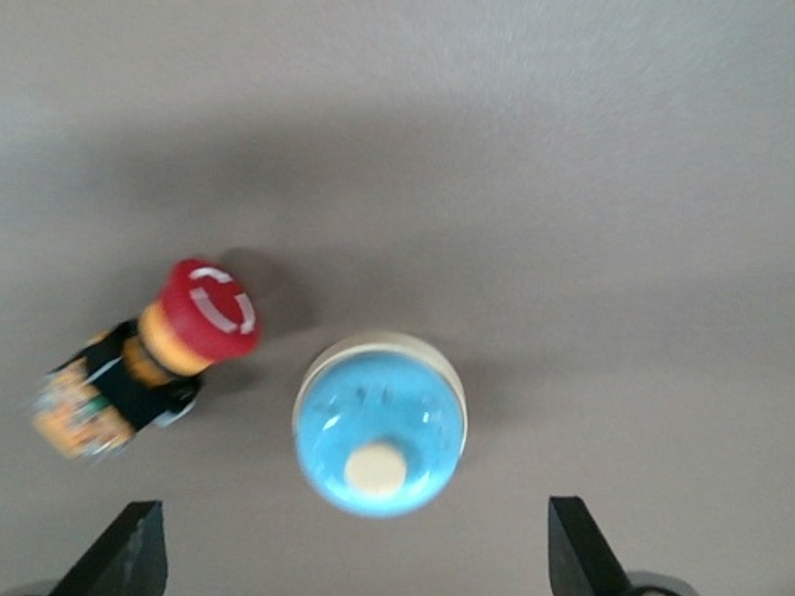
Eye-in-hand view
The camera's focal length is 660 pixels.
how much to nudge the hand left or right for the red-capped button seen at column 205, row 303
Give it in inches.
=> 2.1 inches to the left
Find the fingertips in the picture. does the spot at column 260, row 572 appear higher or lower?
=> lower
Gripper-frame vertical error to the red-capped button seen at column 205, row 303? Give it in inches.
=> 1.7 inches up
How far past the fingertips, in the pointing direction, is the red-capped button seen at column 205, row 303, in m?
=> 0.057 metres
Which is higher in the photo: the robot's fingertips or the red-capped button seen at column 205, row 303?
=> the red-capped button seen at column 205, row 303
